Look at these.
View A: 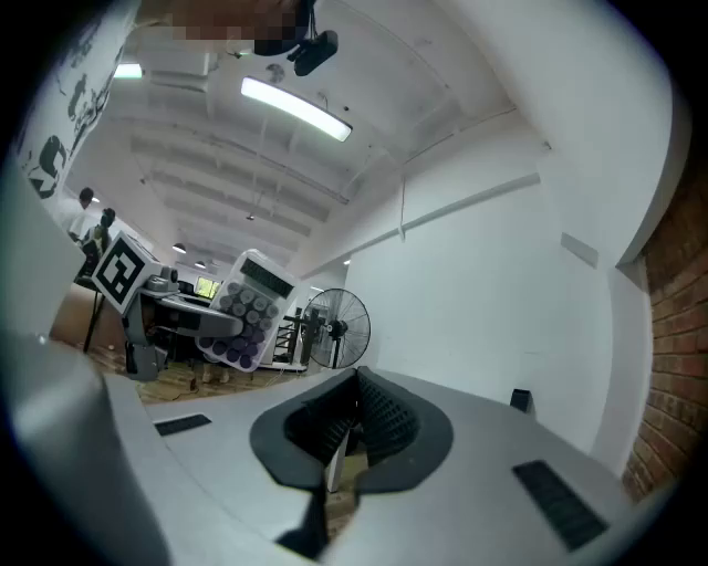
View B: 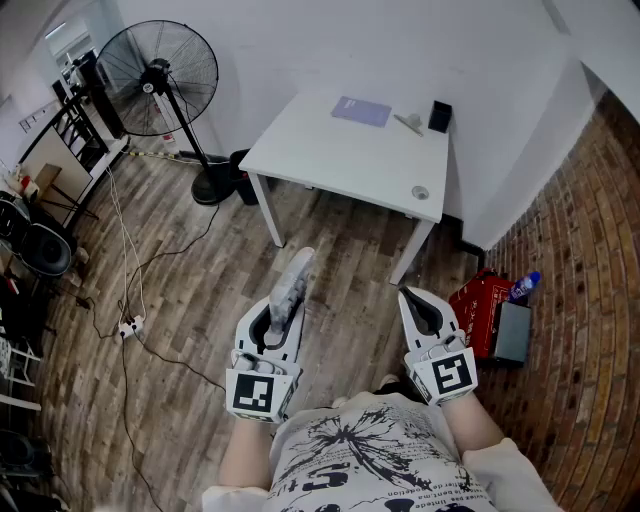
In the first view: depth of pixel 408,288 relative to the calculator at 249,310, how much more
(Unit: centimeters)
127.8 cm
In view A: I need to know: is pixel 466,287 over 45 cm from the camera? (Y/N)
Y
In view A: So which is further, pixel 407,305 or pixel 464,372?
pixel 407,305
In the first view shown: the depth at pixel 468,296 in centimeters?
101.0 cm
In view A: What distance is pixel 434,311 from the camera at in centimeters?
119.9 cm
